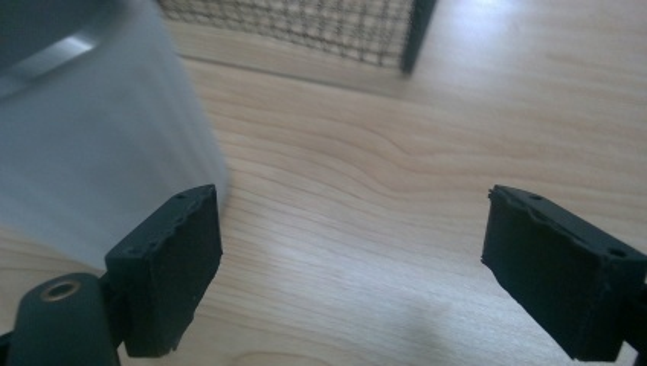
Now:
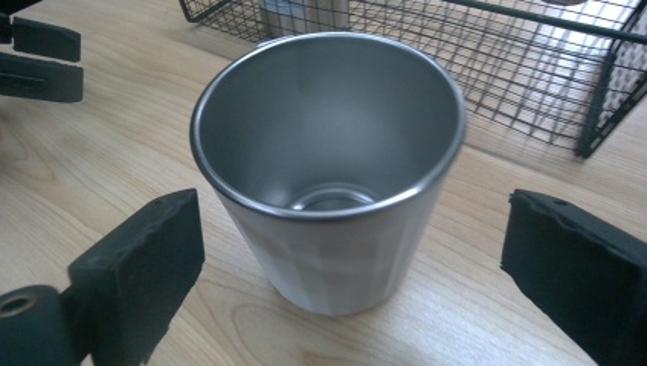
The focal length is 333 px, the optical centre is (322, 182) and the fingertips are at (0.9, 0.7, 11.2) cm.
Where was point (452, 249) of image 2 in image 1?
[278, 181]
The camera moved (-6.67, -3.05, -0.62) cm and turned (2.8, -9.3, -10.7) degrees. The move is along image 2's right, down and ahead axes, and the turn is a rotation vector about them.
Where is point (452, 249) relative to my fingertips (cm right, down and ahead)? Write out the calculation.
In image 1: (278, 181)
Lens distortion: small
Corrected for the turn = (278, 181) rotated by (-2.8, 9.3, 10.7) degrees = (331, 194)
Shift in x = 331 − 452 = -121 px
Pixels from centre = 331 − 322 = 9 px
Depth = (focal length × move right − pixels from centre × move ahead) / shift = (333 × (-6.67) − 9 × (-0.62)) / (-121) = (-2221.11 − (-5.58)) / (-121) = -2215.53 / (-121) = 18.3 cm
Right of the camera = (x − centre x) × depth / focal length = (452 − 322) × 18.3 / 333 = 7.1 cm
Down from the camera = (y − centre y) × depth / focal length = (249 − 182) × 18.3 / 333 = 3.7 cm
Offset = (right, down, depth) − fingertips = (7.1, 3.7, 18.3) − (0.9, 0.7, 11.2) = (6.2, 3.0, 7.1) cm
Is that point where the fingertips would close? no
